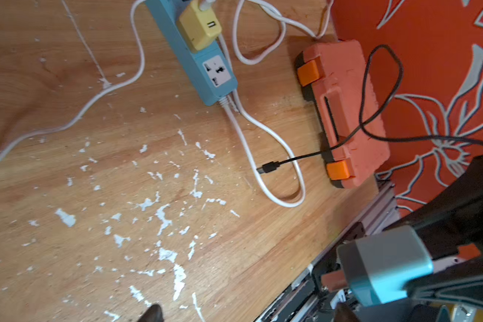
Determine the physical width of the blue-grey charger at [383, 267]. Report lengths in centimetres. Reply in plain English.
The physical width of the blue-grey charger at [383, 267] comes out to 4.6 centimetres.

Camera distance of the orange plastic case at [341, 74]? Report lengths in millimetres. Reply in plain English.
The camera sees the orange plastic case at [341, 74] at a depth of 497 millimetres.

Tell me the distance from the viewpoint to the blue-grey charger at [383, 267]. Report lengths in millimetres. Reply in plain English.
The blue-grey charger at [383, 267] appears at a camera distance of 142 millimetres.

